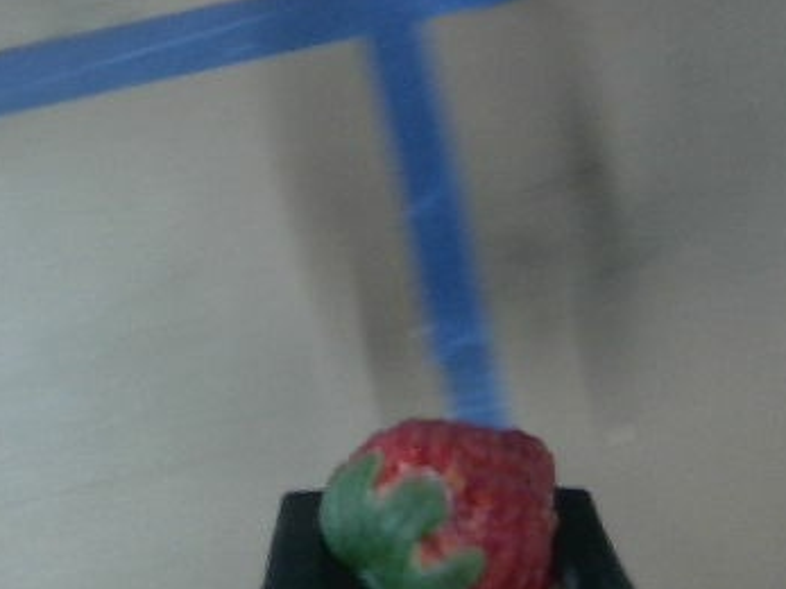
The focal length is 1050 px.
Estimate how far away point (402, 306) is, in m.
0.184
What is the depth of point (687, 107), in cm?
17.8
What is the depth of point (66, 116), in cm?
17.3
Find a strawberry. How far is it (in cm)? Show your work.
Pixel: (436, 513)
Edge pixels: (331, 551), (551, 551)
Span in pixels = 551 - 331 = 220 px
Physical span ≈ 2.7 cm
Depth = focal length × physical span / span in pixels = 1050 × 2.7 / 220 = 12.9 cm
